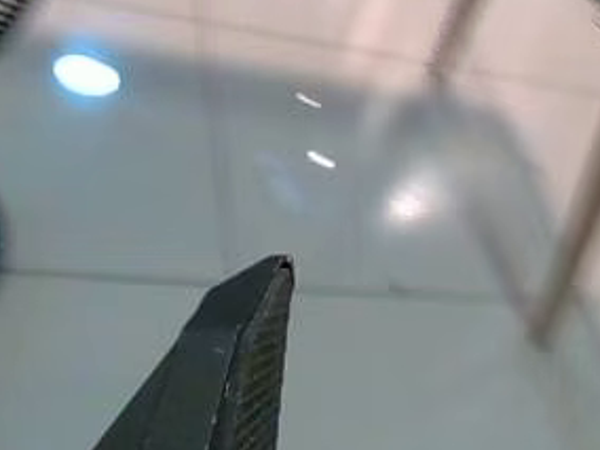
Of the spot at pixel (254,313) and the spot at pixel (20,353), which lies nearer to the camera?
the spot at pixel (254,313)
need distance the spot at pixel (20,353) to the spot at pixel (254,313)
about 891 mm
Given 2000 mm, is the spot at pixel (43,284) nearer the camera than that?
yes
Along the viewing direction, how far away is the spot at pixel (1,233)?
about 1011 mm
